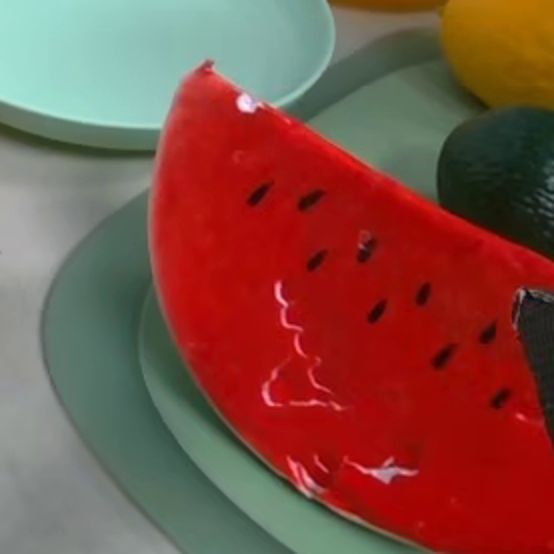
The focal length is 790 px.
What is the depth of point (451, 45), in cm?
32.8
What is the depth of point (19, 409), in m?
0.207
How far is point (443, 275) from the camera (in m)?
0.169
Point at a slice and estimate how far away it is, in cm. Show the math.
Pixel: (339, 311)
Edge pixels: (292, 482), (445, 212)
Span in the image = sqrt((445 - 292)**2 + (482 - 212)**2) = 310 px
Real span ~ 7.5 cm
Distance = focal length * real span / span in the image = 790 * 7.5 / 310 = 19.1 cm
